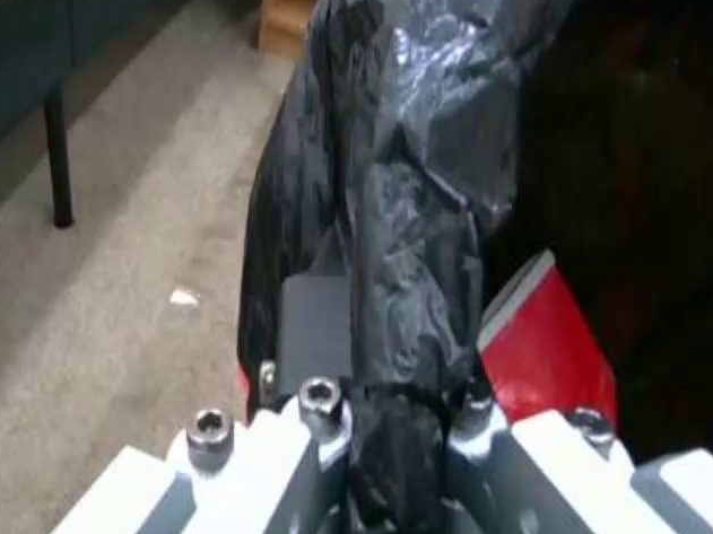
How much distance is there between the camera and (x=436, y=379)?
97 millimetres

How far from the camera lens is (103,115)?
3.017ft

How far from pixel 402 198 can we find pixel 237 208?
799 mm

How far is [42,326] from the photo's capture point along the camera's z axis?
63.0cm

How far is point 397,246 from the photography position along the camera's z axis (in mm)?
100

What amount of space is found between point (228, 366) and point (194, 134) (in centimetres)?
41.7

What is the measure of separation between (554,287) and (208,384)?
471 mm

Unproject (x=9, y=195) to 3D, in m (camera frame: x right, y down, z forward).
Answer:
(-0.499, -0.077, 0.745)

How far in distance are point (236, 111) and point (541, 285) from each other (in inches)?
34.08

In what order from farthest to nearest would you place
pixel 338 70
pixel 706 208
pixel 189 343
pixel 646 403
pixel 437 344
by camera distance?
1. pixel 189 343
2. pixel 646 403
3. pixel 706 208
4. pixel 338 70
5. pixel 437 344

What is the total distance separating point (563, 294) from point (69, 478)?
0.49m

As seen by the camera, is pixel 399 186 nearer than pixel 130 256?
Yes

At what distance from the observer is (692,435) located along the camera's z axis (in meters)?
0.27

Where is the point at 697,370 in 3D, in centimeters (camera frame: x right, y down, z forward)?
(15.7, 3.6, 26.8)

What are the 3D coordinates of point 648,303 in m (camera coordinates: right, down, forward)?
(0.138, 0.013, 0.275)

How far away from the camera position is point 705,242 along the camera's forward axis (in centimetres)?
25.2

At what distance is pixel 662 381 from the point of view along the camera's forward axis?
0.916 feet

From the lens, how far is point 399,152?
4.02 inches

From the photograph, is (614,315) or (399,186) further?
(614,315)

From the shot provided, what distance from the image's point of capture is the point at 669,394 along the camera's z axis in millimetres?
278

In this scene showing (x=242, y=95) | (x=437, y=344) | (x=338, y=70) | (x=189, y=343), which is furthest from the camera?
(x=242, y=95)

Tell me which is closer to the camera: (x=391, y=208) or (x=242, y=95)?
(x=391, y=208)

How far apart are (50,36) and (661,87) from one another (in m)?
0.59
